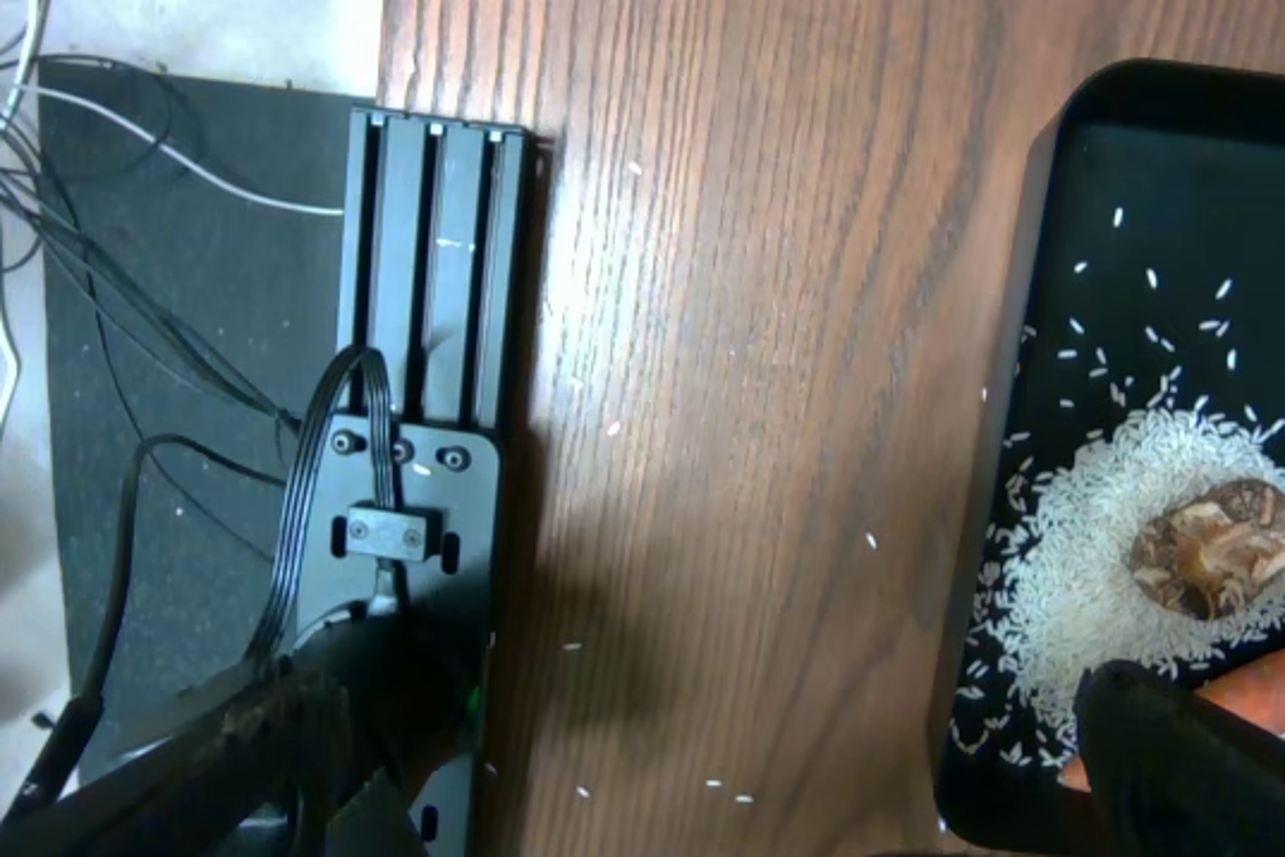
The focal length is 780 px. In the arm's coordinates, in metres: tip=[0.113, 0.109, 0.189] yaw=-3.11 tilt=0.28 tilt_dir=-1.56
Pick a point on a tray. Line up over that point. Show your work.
Tray: at (1269, 183)
Where the gripper would land: (708, 428)
Error right in the image ≈ 0.195 m
Error up in the image ≈ 0.091 m
Image right, in the arm's axes = (cos(yaw), sin(yaw)) = (cos(-3.11), sin(-3.11)) = (-1.000, -0.032)
Image up, in the arm's axes = (-sin(yaw), cos(yaw)) = (0.032, -1.000)
Move = error right × image right + error up × image up = 0.195 × (-1.000, -0.032) + 0.091 × (0.032, -1.000) = (-0.192, -0.097) m
Target = tip + move = (0.113, 0.109) + (-0.192, -0.097) = (-0.079, 0.012) m
Length of the move = √((-0.192)² + (-0.097)²) = 0.215 m
Lined up before the move (within 0.02 m)? 0.215 ≥ 0.02, so no
